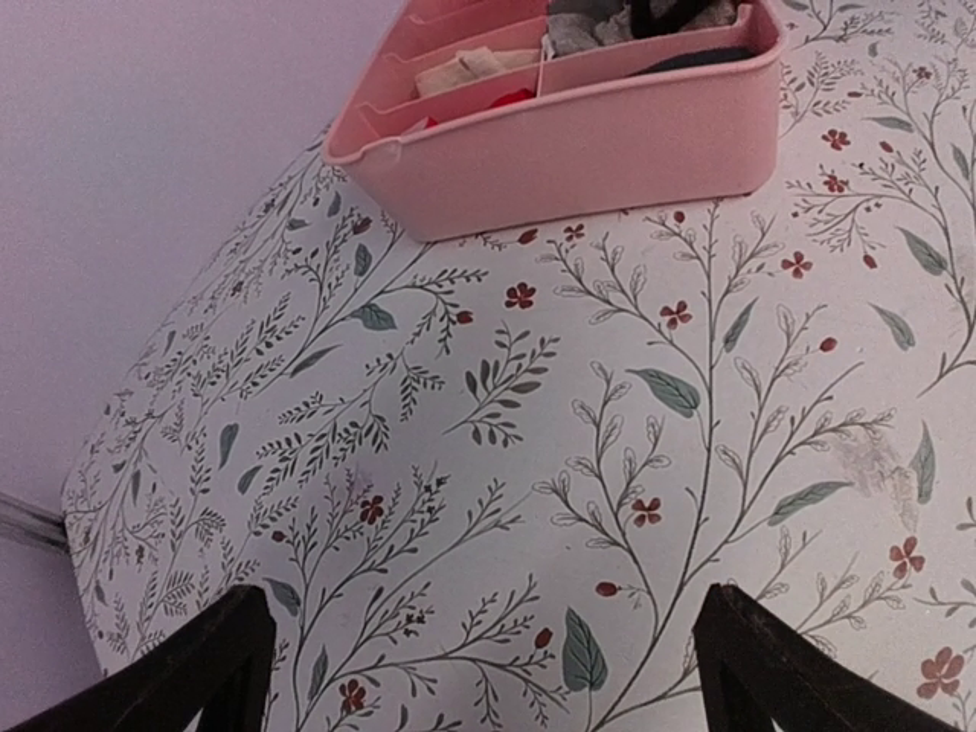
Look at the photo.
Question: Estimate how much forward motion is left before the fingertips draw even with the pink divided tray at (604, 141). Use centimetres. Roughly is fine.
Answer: Approximately 17 cm

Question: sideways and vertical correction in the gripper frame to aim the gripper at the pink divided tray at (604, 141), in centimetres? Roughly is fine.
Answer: Right 5 cm, up 8 cm

